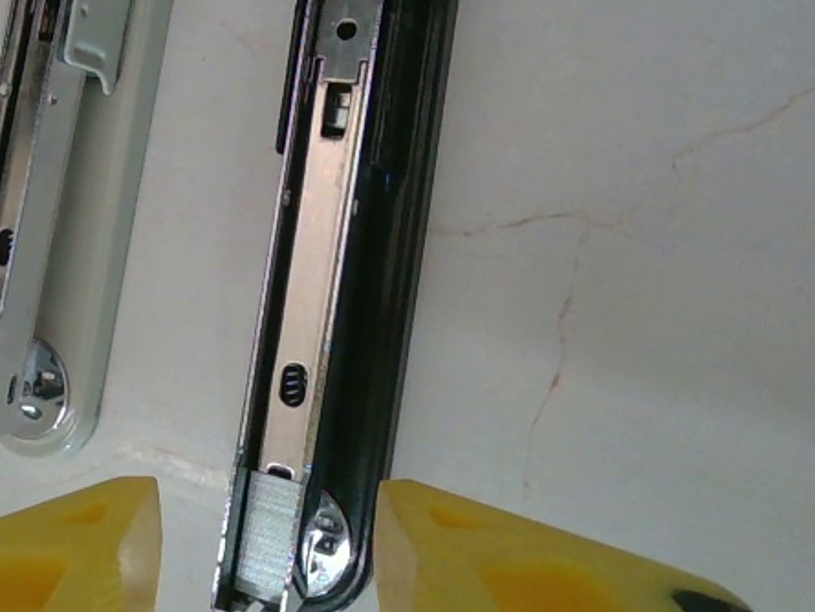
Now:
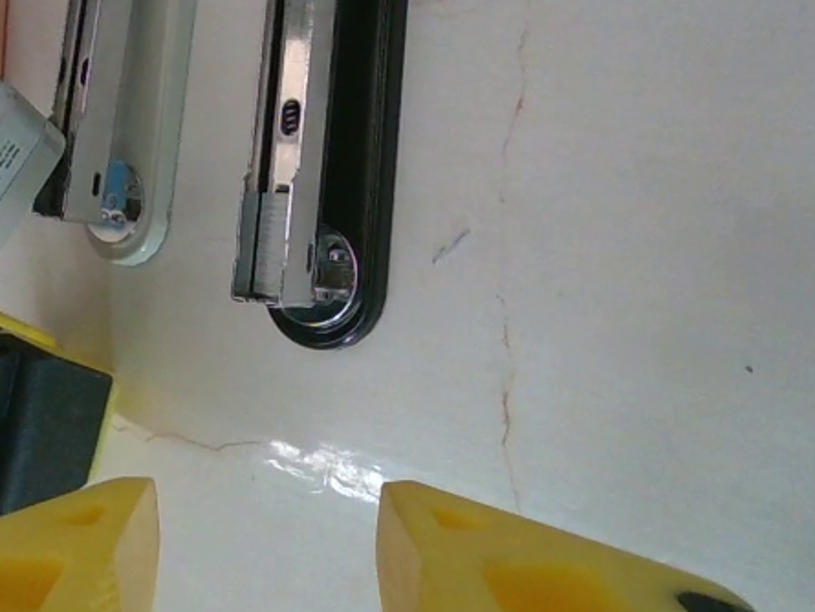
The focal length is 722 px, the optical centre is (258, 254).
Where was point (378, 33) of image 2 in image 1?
[392, 265]
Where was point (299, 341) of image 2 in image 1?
hidden
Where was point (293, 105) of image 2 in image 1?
[298, 371]
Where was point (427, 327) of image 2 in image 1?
hidden
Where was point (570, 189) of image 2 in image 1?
[608, 488]
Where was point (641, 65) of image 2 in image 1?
[703, 368]
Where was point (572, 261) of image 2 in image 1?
hidden
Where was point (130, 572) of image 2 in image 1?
on the gripper
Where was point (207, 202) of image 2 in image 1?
[150, 403]
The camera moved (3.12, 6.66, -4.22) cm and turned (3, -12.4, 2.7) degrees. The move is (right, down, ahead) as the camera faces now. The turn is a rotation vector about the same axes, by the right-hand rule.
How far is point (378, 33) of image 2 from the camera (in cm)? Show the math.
In image 1: (392, 265)
Lens distortion: small
With the camera's turn undone = (392, 265) rotated by (-3, 12.4, -2.7) degrees = (565, 294)
Disparity in y = 294 - 33 = 261 px
Pixels from centre = 294 - 254 = 40 px
Depth = (focal length * move down - pixels from centre * move ahead) / disparity = (722 * 6.66 - 40 * (-4.22)) / 261 = (4808.52 - (-168.8)) / 261 = 4977.32 / 261 = 19.1 cm
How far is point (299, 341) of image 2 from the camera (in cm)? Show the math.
In image 1: hidden, so can't triangulate
Depth ~ 20.4 cm
